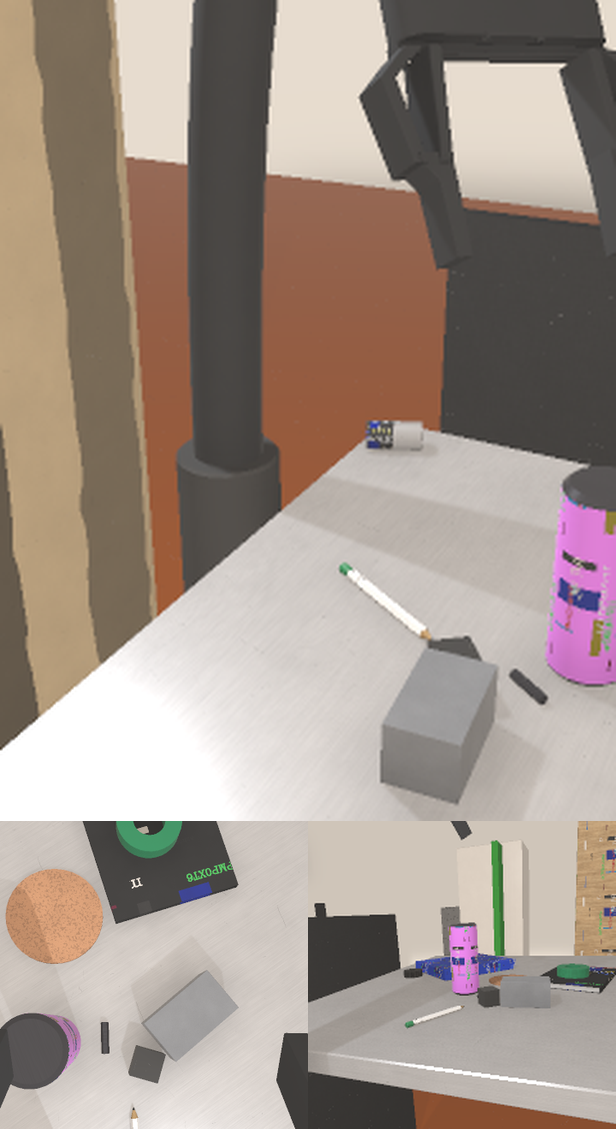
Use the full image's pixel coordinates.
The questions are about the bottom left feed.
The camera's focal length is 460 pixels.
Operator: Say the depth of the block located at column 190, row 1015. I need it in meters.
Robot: 0.420 meters
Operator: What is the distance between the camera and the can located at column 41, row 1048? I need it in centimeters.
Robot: 31.5 centimeters
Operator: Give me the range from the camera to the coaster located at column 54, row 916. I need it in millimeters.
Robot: 455 millimeters
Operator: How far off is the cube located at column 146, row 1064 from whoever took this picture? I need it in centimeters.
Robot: 42.6 centimeters
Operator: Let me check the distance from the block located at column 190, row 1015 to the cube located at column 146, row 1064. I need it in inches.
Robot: 2.4 inches
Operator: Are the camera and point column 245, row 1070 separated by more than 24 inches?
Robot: No
